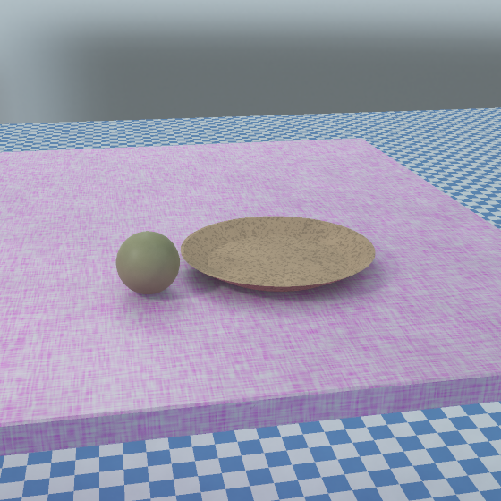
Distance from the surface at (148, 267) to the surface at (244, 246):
18.6 cm
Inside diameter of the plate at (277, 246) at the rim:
21.7 cm
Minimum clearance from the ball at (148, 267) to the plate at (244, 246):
1.6 cm
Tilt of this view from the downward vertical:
69 degrees
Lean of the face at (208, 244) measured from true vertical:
59 degrees
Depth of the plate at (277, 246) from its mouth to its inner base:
1.7 cm
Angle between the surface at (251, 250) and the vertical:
90 degrees
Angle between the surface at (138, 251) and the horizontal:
49 degrees
